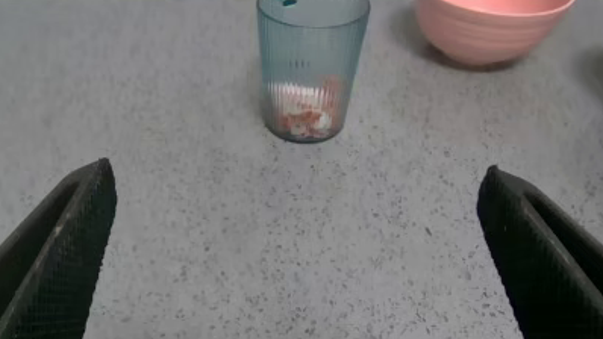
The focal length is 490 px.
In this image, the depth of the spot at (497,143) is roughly 43 centimeters.
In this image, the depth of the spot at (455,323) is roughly 30 centimeters.
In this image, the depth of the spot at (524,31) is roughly 47 centimeters.
